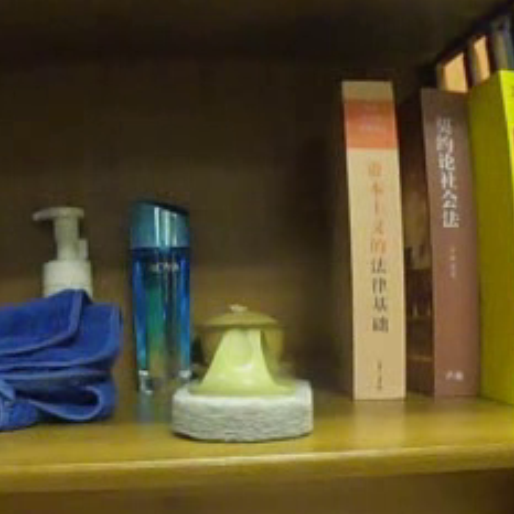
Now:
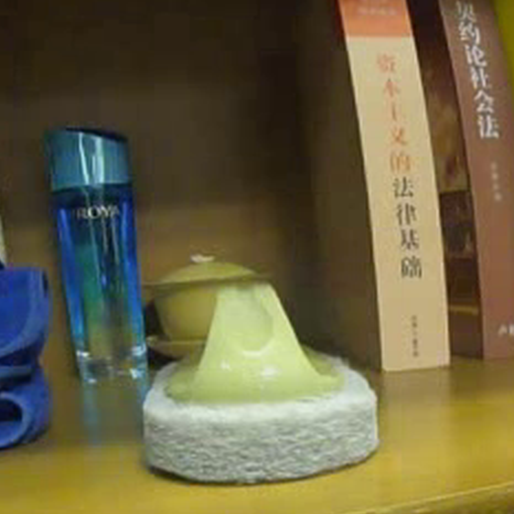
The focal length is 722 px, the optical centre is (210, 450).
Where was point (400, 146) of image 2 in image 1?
[379, 234]
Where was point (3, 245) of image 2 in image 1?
[92, 286]
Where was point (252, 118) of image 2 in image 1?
[289, 197]
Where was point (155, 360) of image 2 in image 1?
[196, 379]
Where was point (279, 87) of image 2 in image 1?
[312, 173]
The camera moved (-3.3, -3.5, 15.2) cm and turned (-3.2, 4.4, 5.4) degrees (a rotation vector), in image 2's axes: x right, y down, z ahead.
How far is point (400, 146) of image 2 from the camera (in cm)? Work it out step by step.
Same point in image 1: (379, 234)
Lens distortion: too large to triangulate
Depth by eye ≈ 33.4 cm
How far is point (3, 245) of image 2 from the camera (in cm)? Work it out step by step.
Same point in image 1: (92, 286)
Lens distortion: too large to triangulate
Depth by eye ≈ 44.7 cm
